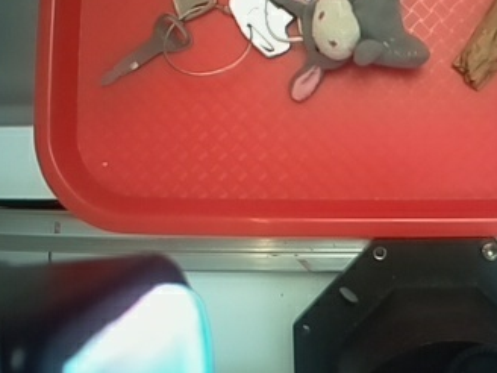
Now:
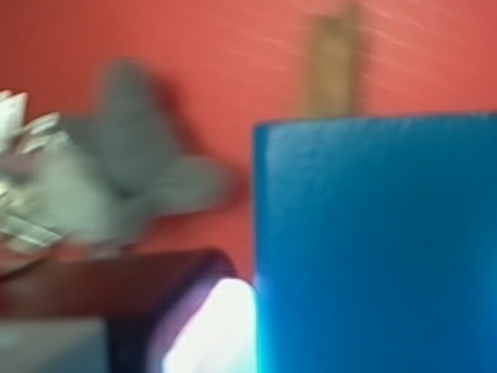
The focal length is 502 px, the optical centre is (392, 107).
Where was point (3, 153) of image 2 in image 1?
out of view
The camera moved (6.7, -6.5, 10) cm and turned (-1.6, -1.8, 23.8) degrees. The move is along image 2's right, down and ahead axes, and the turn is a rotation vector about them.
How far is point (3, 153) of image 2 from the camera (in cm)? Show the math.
Same point in image 1: out of view, so can't triangulate
Depth ≈ 18.0 cm
